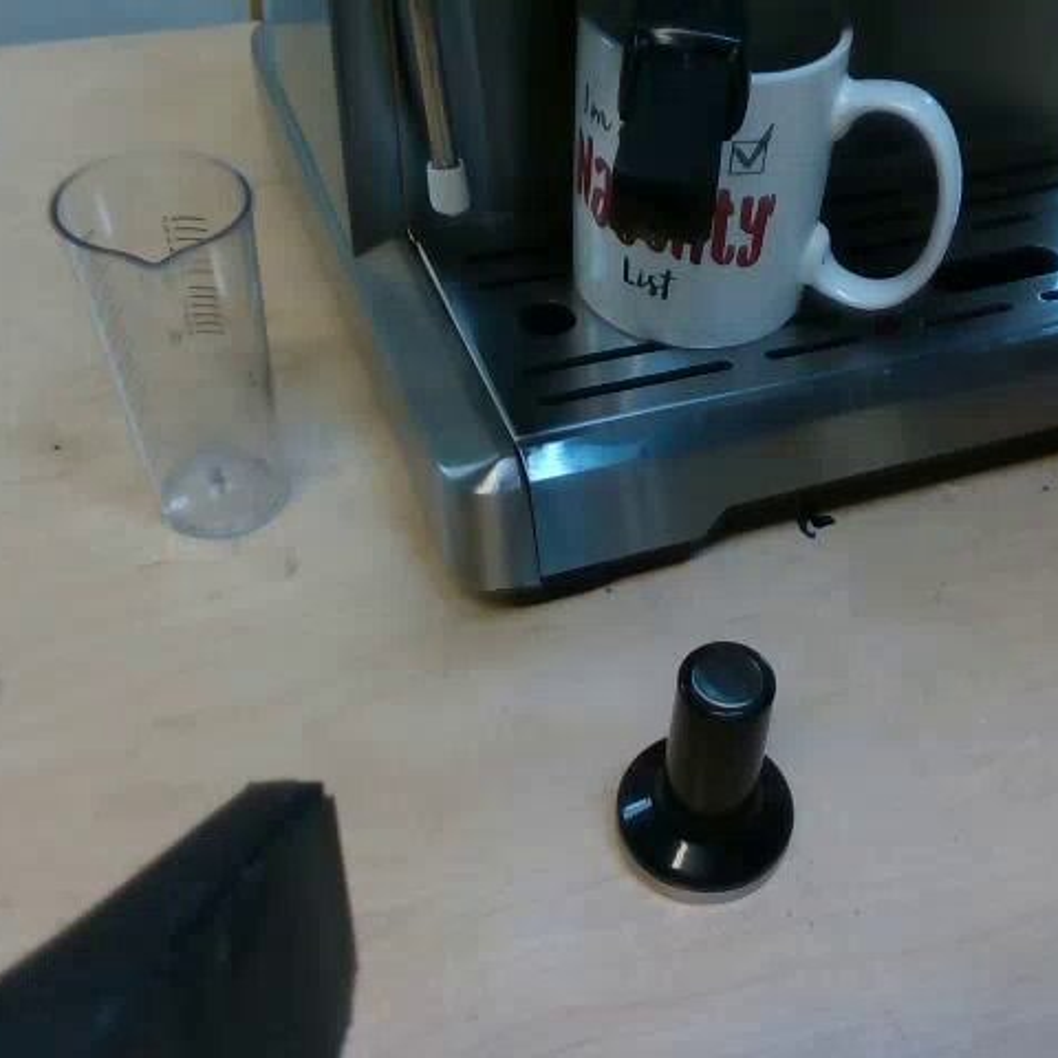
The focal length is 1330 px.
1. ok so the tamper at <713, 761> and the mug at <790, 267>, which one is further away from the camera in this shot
the mug
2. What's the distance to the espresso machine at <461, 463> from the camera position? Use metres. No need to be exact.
0.39 metres
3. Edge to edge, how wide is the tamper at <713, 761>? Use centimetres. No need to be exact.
4 centimetres
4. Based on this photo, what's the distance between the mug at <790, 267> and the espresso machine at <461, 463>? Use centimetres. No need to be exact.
12 centimetres
